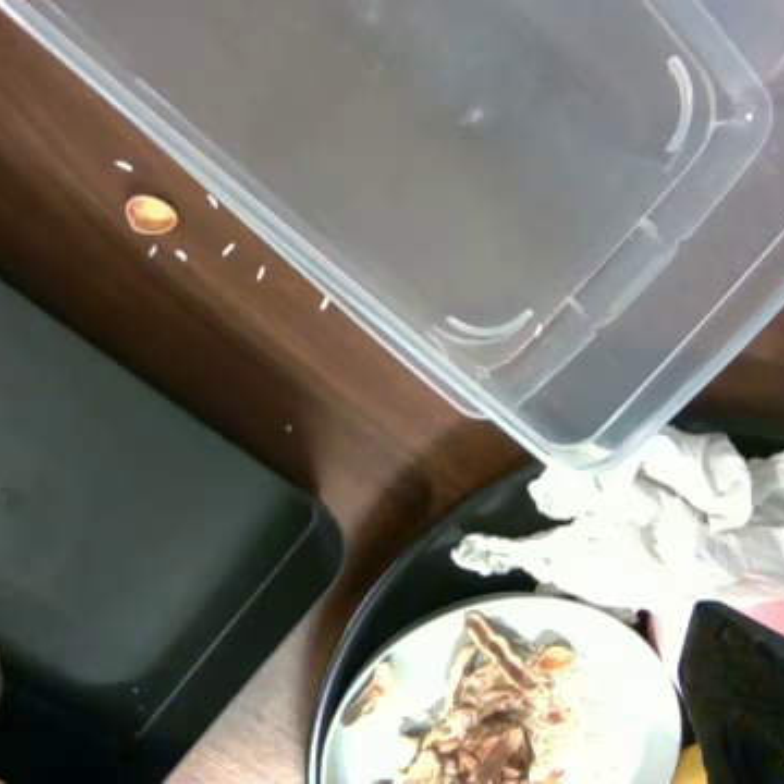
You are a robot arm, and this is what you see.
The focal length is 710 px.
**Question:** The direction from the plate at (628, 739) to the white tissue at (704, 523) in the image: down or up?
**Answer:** up

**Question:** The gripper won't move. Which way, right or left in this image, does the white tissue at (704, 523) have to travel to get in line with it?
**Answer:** left

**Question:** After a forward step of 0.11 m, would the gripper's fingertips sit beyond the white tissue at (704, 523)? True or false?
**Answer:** false

